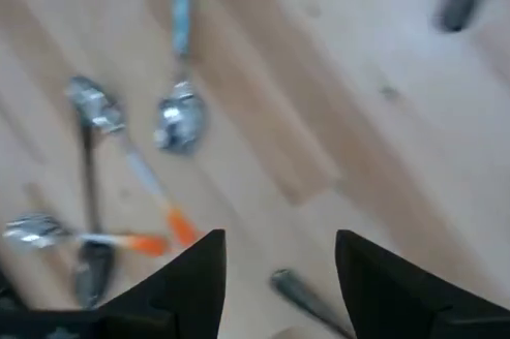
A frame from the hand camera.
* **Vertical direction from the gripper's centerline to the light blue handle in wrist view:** up
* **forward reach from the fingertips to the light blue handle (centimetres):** 19
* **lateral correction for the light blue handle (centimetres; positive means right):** -7
